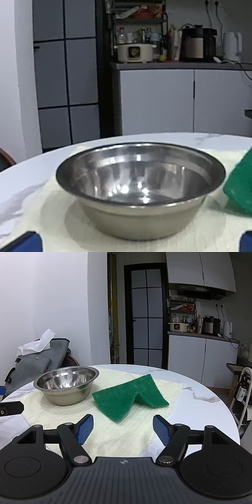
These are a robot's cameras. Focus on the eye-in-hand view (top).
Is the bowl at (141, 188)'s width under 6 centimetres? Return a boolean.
False
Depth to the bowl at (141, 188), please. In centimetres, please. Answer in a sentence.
The bowl at (141, 188) appears at a camera distance of 32.2 centimetres.
